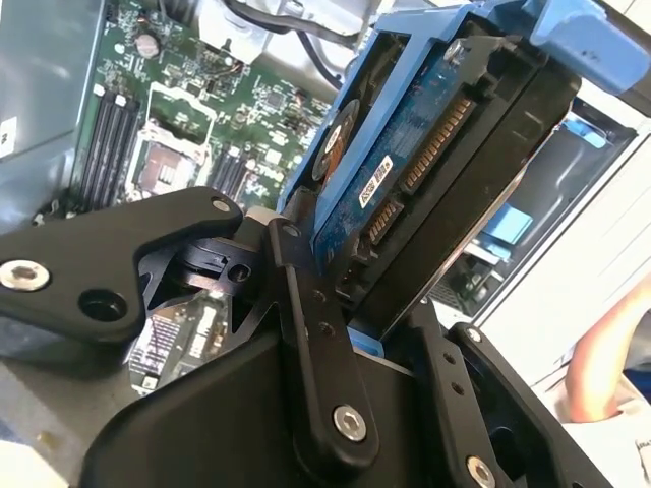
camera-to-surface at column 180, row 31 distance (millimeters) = 374
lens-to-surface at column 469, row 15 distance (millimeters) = 98
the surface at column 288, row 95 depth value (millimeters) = 400
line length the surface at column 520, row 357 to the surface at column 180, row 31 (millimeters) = 626
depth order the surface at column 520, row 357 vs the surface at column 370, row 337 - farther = surface at column 520, row 357
